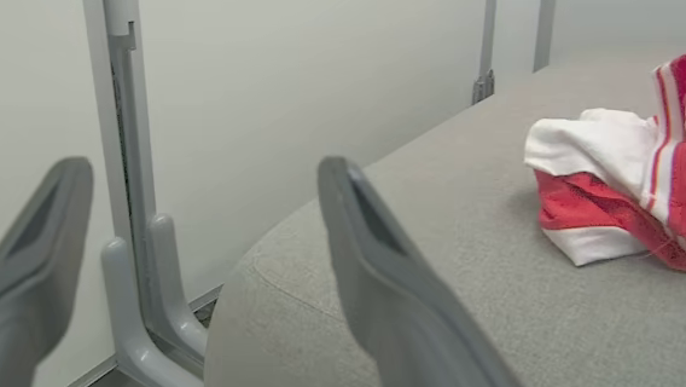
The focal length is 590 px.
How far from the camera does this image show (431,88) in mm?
1407

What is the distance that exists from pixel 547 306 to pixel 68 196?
384mm

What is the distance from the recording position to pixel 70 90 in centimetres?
60.6

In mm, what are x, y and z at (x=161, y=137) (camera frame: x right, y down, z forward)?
(-234, -72, 742)

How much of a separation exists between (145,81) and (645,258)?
0.537 meters

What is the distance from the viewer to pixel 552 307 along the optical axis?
42.1cm

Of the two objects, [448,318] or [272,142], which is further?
[272,142]

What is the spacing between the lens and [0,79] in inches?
20.96

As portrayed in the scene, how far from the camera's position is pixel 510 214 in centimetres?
52.0

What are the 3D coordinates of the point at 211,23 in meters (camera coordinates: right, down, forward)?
(-0.173, -0.229, 0.764)

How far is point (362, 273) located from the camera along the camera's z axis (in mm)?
87

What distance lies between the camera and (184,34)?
727 mm

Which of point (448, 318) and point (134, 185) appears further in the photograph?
point (134, 185)

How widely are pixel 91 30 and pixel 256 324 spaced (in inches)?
14.80

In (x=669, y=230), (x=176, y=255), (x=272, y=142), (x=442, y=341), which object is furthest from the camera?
(x=272, y=142)

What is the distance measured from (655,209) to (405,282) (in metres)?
0.405

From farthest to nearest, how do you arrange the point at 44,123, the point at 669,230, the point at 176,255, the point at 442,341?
the point at 176,255 > the point at 44,123 > the point at 669,230 > the point at 442,341

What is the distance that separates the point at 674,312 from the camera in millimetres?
412

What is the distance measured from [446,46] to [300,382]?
43.44 inches

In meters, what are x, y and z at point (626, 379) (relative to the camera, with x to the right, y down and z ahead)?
(0.156, 0.103, 0.375)

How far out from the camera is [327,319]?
44.9cm

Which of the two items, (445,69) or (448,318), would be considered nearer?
(448,318)

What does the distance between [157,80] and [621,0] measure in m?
1.106
